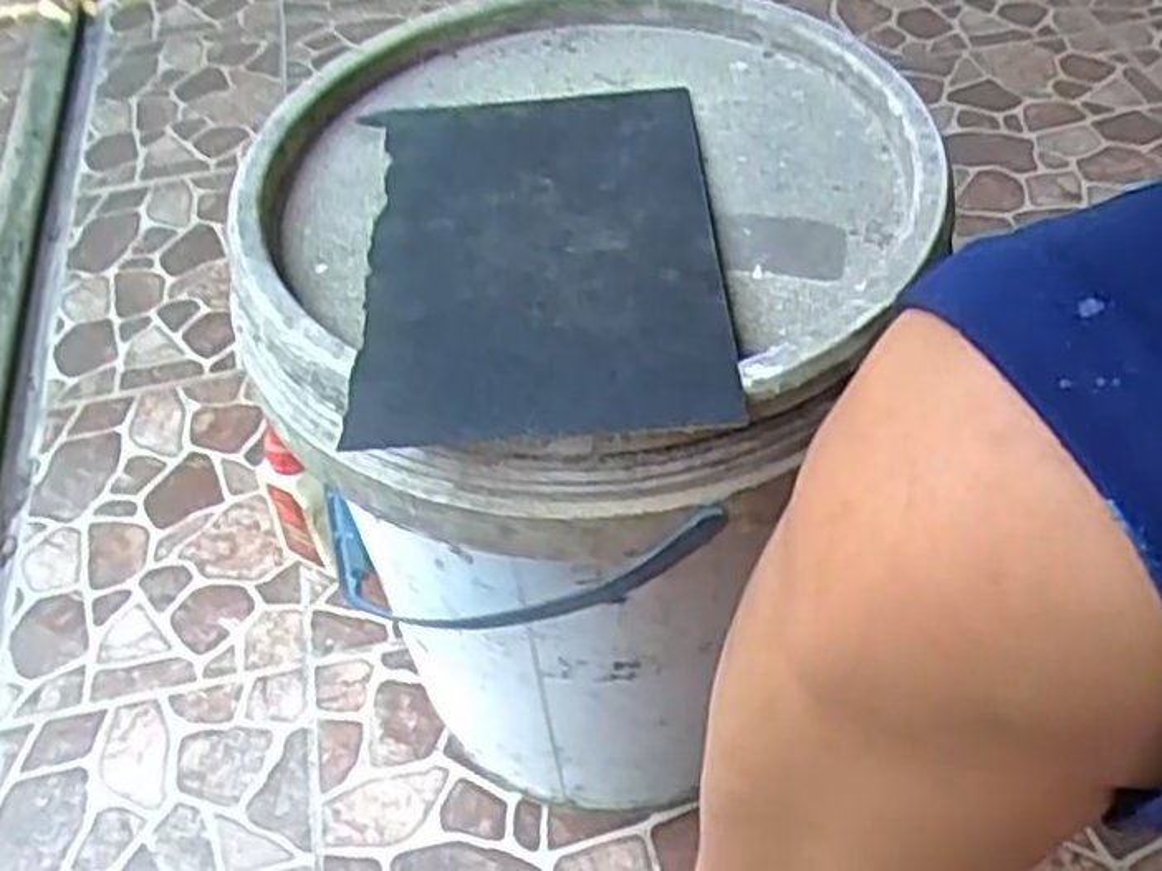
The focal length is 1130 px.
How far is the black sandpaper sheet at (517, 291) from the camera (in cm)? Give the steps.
Endpoints: (346, 404), (746, 404)
Physical span ≈ 16.2 cm
Span in pixels = 746 - 346 = 400 px
Depth = focal length * physical span / span in pixels = 1130 * 16.2 / 400 = 45.8 cm
